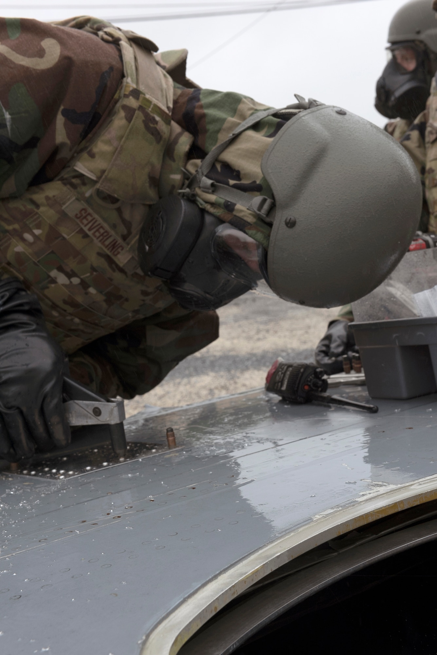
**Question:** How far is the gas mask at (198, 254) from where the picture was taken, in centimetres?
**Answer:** Estimated at 142.2cm.

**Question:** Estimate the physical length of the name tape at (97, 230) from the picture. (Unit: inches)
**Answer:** I'd put the name tape at (97, 230) at 4.9in.

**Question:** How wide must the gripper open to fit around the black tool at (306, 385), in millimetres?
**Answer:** Something like 67mm.

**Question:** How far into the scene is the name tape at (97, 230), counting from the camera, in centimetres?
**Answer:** Around 145.4cm.

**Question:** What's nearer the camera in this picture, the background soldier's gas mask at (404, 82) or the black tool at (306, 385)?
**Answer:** The black tool, it seems.

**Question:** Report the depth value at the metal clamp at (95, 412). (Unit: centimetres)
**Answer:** The depth is 135.3cm.

